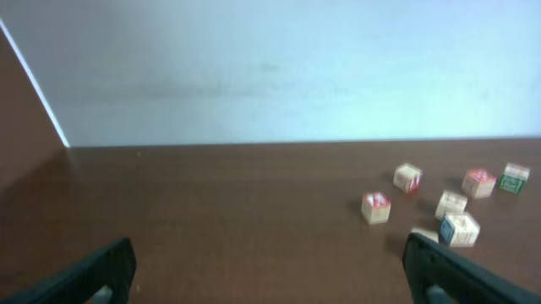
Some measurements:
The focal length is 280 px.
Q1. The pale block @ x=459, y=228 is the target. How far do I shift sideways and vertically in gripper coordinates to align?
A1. right 245 millimetres, down 172 millimetres

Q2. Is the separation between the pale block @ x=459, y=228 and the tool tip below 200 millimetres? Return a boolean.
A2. false

